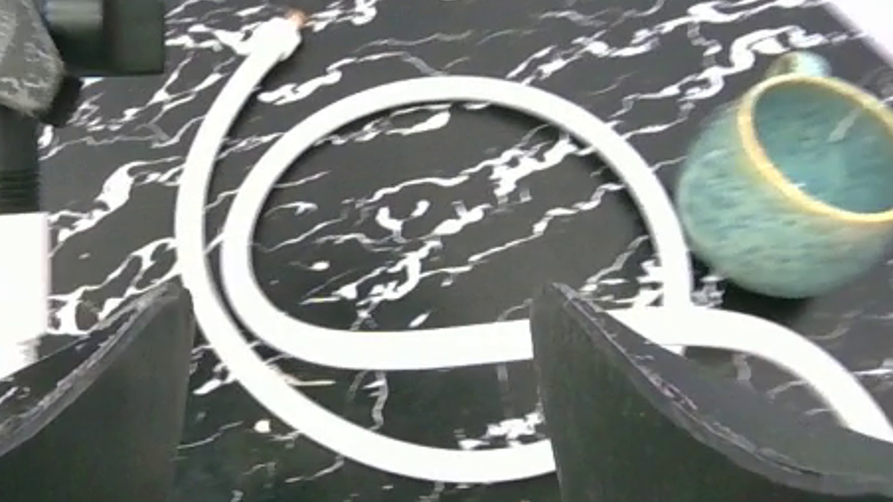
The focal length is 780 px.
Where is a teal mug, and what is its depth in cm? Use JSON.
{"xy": [836, 163], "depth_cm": 42.3}
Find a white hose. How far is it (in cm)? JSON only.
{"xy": [678, 325], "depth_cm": 28.4}
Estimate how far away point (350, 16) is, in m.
0.52
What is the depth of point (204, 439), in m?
0.36
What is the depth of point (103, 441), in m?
0.10
